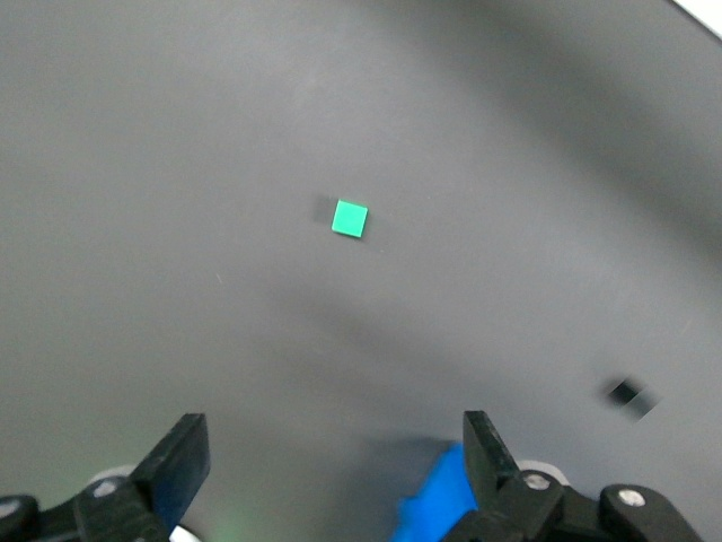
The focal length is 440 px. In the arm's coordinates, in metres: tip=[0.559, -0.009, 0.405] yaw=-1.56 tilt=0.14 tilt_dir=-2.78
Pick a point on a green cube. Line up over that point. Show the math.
Green cube: pixel (350, 219)
Spot straight below the gripper: (341, 256)
Error right in the picture ≈ 0.013 m
Error up in the picture ≈ 0.048 m
Picture right, in the arm's axes = (cos(yaw), sin(yaw)) = (cos(-1.56), sin(-1.56)) = (0.011, -1.000)
Picture up, in the arm's axes = (-sin(yaw), cos(yaw)) = (1.000, 0.011)
Move = error right × picture right + error up × picture up = 0.013 × (0.011, -1.000) + 0.048 × (1.000, 0.011) = (0.048, -0.012) m
Goal = tip + move = (0.559, -0.009) + (0.048, -0.012) = (0.607, -0.021) m
Length of the move = √(0.048² + (-0.012)²) = 0.049 m
Lined up before the move (within 0.02 m)? 0.049 ≥ 0.02, so no
